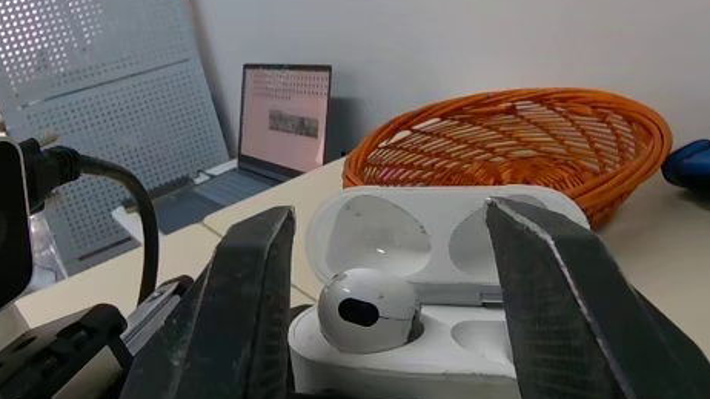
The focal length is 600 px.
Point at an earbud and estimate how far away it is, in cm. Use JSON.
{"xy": [368, 307], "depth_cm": 11.4}
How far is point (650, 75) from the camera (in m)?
0.58
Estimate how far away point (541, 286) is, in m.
0.08
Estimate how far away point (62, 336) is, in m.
0.13
